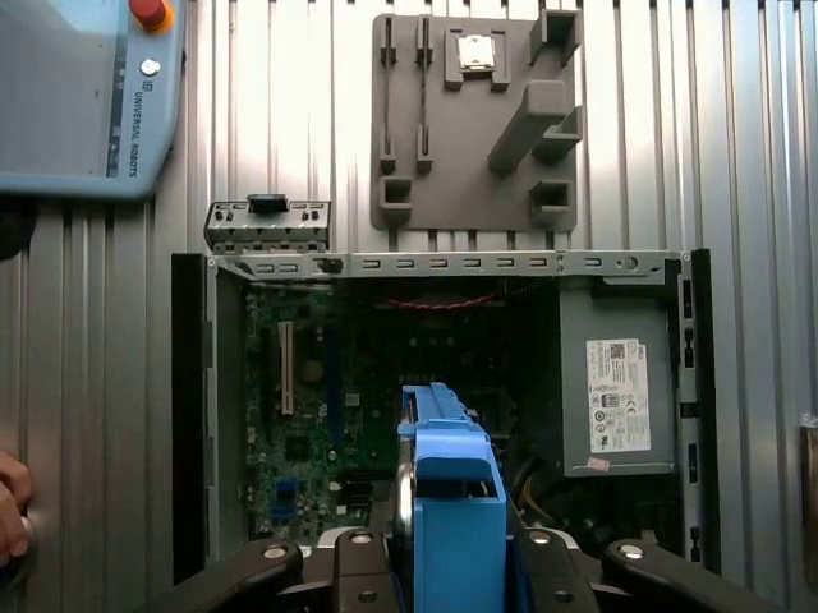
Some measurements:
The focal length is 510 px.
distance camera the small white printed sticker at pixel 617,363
34.9 cm
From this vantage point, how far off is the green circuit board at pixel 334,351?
47.6 cm
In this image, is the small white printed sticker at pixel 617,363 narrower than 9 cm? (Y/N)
Y
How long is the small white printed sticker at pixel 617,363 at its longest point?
7.7 cm
